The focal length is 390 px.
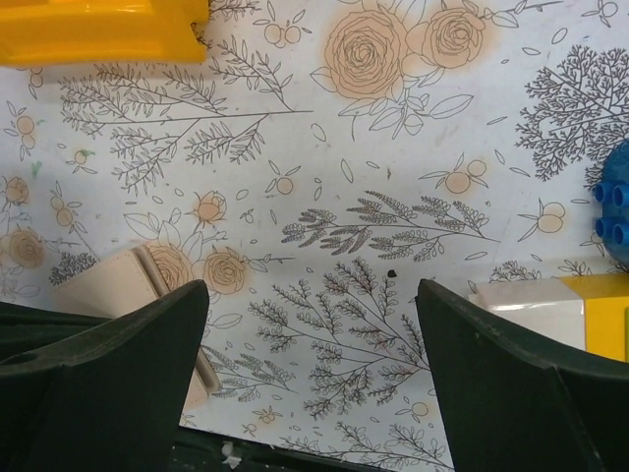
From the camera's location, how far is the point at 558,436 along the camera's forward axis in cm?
6.5

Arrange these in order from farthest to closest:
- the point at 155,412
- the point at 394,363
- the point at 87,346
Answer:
1. the point at 394,363
2. the point at 155,412
3. the point at 87,346

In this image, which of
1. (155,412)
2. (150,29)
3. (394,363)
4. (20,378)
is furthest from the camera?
(394,363)

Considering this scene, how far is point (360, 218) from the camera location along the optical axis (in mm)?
205

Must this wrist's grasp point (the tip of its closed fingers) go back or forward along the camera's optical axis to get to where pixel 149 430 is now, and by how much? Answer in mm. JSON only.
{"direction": "back", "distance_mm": 48}

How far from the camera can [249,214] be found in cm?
21.9

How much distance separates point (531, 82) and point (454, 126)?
0.123ft

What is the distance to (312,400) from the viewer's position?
0.771 ft

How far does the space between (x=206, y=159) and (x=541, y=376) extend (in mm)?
193

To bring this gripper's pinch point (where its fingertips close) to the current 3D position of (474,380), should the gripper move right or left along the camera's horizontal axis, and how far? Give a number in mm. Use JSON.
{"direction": "right", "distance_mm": 43}

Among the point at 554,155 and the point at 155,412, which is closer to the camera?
the point at 155,412

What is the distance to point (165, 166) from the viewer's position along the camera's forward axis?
0.734ft

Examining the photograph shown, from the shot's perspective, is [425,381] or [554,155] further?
[425,381]

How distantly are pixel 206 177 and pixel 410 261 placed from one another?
0.122 meters

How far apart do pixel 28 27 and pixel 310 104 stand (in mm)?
135

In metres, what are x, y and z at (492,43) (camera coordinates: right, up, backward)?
(0.081, 0.090, -0.174)

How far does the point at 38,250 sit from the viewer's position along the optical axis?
0.258 meters

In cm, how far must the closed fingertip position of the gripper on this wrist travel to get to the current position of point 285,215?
7.4

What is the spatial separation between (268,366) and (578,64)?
0.732 feet

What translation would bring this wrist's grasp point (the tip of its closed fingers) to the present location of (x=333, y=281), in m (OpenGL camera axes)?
(0.012, -0.004, -0.066)

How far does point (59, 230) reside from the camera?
251 millimetres

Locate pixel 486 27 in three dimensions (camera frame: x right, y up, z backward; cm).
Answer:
(7.8, 9.7, -17.3)

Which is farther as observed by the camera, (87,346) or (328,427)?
(328,427)

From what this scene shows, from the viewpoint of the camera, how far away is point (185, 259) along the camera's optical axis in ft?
0.768

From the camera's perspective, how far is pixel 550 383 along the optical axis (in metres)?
0.068

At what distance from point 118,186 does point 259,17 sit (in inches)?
5.05

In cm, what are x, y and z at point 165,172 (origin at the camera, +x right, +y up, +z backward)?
(-8.7, 3.9, -22.5)
